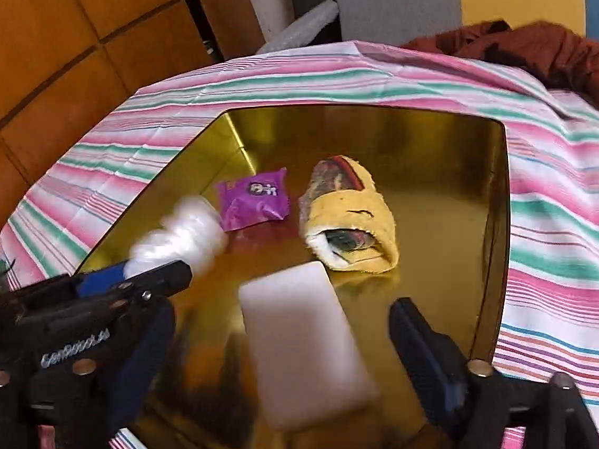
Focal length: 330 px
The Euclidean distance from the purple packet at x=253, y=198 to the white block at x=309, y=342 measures 13 centimeters.
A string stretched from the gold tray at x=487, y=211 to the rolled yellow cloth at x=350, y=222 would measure 11 centimeters.
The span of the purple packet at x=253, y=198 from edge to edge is 6 centimeters.
